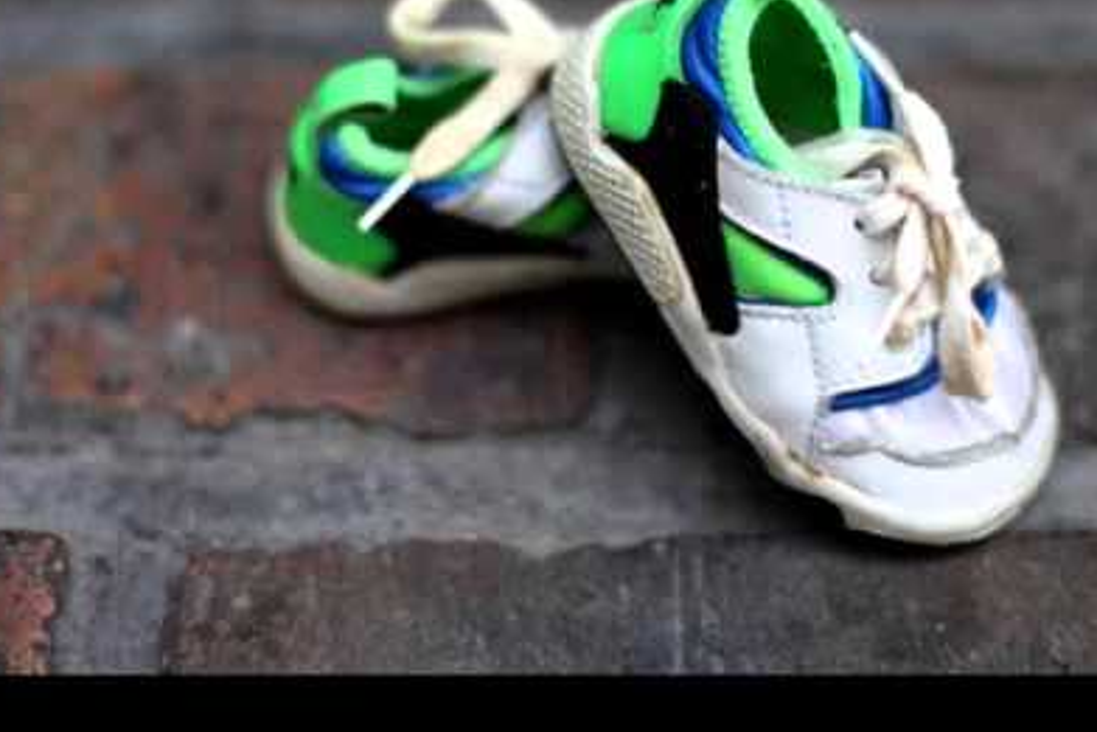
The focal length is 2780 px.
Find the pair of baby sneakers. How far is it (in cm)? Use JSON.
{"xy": [697, 217], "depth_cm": 51.1}
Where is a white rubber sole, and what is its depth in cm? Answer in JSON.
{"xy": [705, 351], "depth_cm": 52.6}
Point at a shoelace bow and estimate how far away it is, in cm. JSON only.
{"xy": [921, 236], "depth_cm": 50.5}
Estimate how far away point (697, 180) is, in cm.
50.8
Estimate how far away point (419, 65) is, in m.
0.57
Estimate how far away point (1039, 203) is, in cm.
59.5
